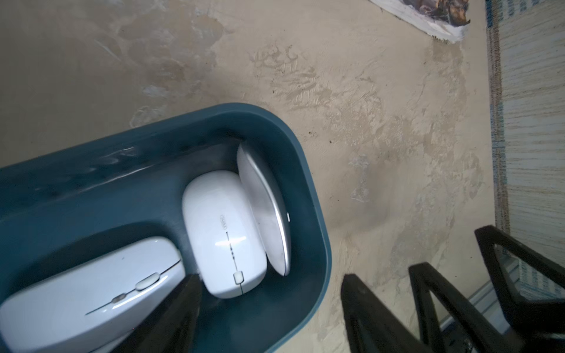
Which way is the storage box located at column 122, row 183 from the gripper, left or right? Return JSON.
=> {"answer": "left"}
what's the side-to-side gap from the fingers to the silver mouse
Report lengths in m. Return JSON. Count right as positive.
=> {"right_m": -0.006}
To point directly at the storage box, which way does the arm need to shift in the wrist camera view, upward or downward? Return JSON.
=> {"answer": "up"}
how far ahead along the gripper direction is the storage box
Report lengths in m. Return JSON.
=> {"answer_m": 0.068}
